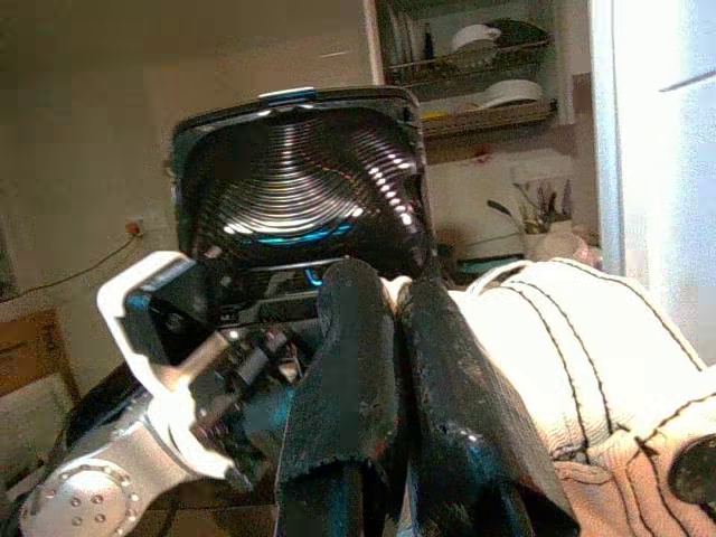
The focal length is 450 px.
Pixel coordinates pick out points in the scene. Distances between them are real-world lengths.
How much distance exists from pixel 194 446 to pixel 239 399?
0.129 feet

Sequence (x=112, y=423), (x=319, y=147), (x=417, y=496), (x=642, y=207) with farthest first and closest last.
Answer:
1. (x=319, y=147)
2. (x=642, y=207)
3. (x=112, y=423)
4. (x=417, y=496)

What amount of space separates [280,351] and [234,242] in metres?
0.608

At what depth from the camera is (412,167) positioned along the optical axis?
2.553ft

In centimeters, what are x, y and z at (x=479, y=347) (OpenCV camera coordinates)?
(1.9, 1.3, 6.9)

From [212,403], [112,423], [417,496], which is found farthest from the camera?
[112,423]

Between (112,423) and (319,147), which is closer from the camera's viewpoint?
(112,423)

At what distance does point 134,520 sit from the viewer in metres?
0.257

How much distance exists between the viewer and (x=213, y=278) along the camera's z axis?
231 millimetres

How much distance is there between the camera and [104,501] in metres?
0.249

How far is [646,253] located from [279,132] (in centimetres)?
61.2

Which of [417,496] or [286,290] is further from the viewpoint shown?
[286,290]

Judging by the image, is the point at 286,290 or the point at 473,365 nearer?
the point at 473,365

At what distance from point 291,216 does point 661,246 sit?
1.887 feet

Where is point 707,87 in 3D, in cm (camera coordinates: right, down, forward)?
(21.6, -10.8, 27.8)

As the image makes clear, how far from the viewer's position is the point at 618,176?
353mm

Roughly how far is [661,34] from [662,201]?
0.367ft

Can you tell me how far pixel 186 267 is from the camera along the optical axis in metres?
0.215

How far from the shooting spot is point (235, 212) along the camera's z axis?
0.801 metres

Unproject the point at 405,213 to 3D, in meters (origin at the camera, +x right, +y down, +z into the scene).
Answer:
(0.083, -0.086, 0.785)

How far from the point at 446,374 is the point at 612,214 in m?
0.368

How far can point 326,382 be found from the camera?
0.062 meters

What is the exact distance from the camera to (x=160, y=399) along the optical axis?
225 millimetres
